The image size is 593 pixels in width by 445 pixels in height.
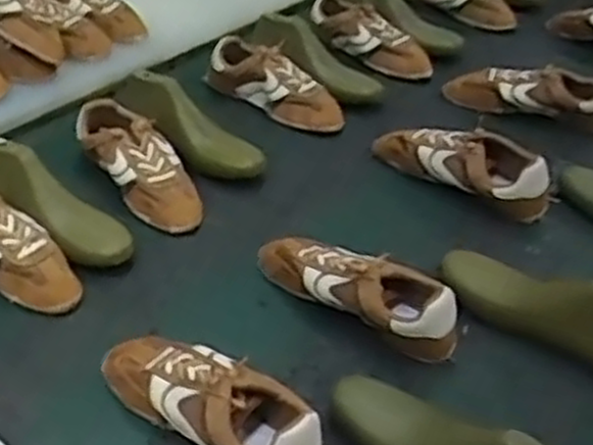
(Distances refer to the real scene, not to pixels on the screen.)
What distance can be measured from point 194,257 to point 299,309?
0.13 meters

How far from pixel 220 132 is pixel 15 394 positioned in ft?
1.51

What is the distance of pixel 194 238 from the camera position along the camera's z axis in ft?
3.05

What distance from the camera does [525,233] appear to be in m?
1.04

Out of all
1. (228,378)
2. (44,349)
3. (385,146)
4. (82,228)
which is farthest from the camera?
(385,146)

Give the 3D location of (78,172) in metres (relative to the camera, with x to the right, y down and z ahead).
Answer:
(-0.262, -0.060, 0.964)

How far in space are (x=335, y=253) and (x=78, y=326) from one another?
273 mm

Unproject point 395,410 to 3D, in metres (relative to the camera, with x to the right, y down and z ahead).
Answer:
(0.085, 0.163, 0.715)

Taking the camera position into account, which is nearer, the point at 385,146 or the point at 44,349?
the point at 44,349

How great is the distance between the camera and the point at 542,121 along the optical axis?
1233 mm

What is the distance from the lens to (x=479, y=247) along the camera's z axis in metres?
1.07

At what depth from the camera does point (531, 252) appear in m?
1.04

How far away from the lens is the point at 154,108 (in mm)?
1055

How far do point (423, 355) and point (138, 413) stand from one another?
0.29m

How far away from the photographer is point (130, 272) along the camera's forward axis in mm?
852

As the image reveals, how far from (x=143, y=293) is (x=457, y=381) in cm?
32.8

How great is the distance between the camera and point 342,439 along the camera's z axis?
71.7cm

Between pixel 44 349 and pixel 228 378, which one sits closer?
pixel 228 378

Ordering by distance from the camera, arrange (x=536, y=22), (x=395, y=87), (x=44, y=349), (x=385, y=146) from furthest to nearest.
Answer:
1. (x=536, y=22)
2. (x=395, y=87)
3. (x=385, y=146)
4. (x=44, y=349)

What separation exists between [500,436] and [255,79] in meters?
0.69

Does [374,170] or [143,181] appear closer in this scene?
[143,181]

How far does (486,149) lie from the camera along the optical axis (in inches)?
41.68

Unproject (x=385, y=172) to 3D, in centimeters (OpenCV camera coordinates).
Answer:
(11.7, -6.6, 111.5)
